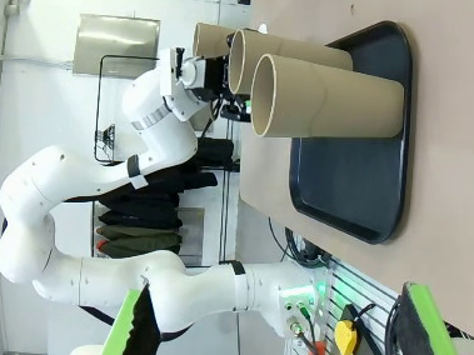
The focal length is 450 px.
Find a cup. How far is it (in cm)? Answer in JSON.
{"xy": [303, 99], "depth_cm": 43.2}
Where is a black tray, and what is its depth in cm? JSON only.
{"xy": [347, 180], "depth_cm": 61.4}
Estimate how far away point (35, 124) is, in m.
3.917
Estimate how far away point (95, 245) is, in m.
3.959
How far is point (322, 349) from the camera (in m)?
0.920
